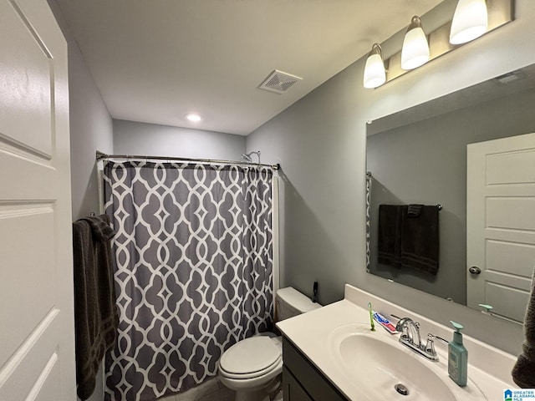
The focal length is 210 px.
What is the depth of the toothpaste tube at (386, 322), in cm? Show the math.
Edge pixels: (373, 313), (398, 333)
Physical size across the view ≈ 16.2 cm
Apparent size = √((398 − 373)² + (333 − 313)²) = 32 px
Distance = focal length × physical size / apparent size = 210 × 16.2 / 32 = 106.3 cm
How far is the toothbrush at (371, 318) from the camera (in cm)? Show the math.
Edge pixels: (369, 302), (373, 331)
Physical size across the view ≈ 14.7 cm
Apparent size = √((373 − 369)² + (331 − 302)²) = 29 px
Distance = focal length × physical size / apparent size = 210 × 14.7 / 29 = 106.4 cm
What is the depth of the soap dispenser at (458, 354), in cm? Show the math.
Edge pixels: (458, 323), (458, 385)
Physical size across the view ≈ 22.0 cm
Apparent size = 385 − 323 = 62 px
Distance = focal length × physical size / apparent size = 210 × 22.0 / 62 = 74.5 cm
